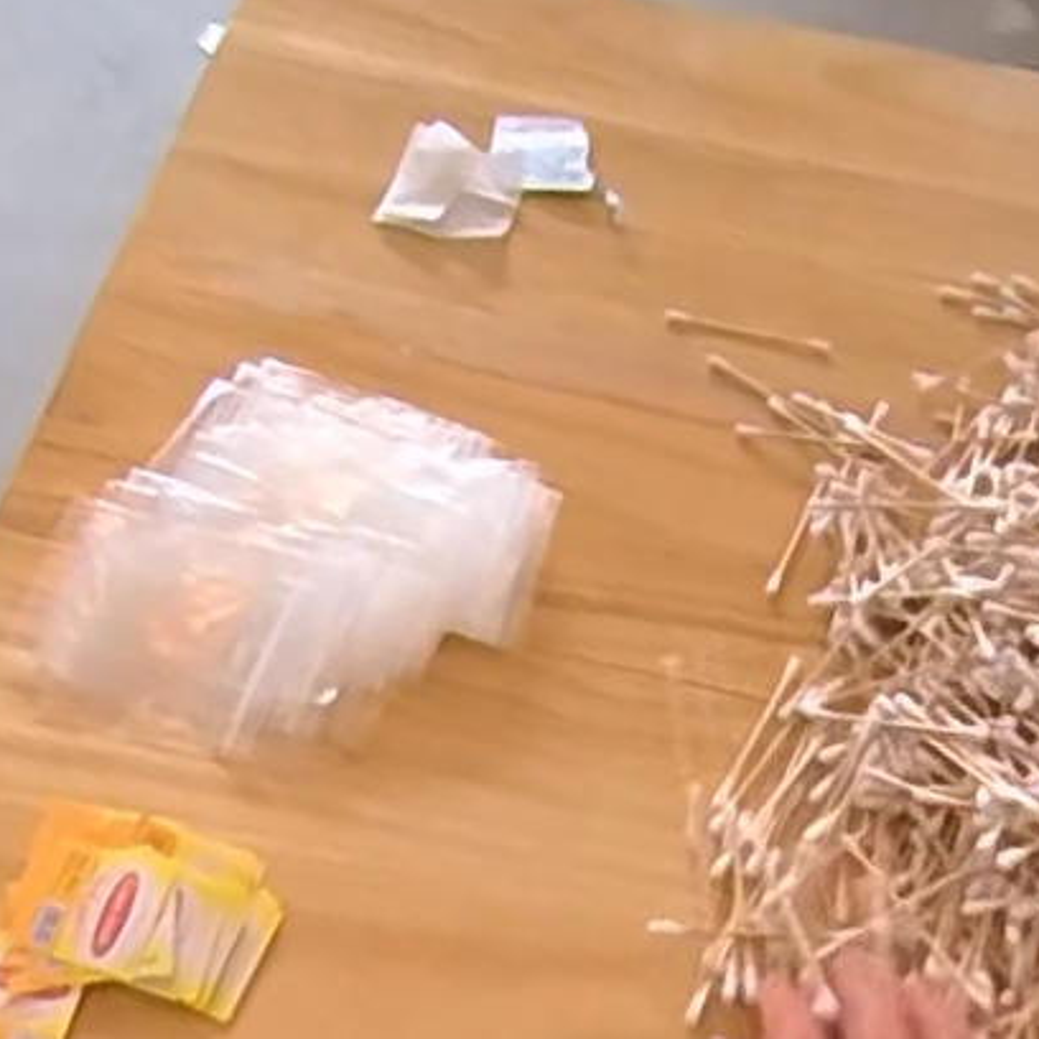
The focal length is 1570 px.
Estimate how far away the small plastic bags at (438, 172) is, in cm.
72.5
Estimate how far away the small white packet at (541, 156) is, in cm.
74.2
